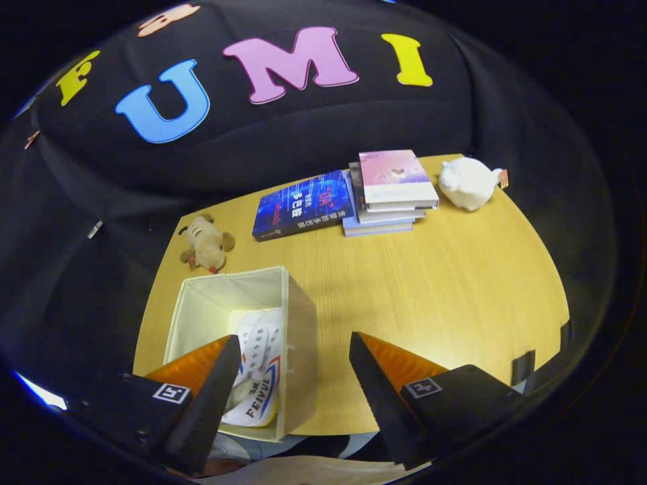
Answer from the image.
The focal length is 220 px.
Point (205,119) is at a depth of 53.6 centimeters.
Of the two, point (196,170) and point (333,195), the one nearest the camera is point (333,195).
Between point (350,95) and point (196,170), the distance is 62.6 centimeters.
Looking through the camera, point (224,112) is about 53.2 centimeters away.
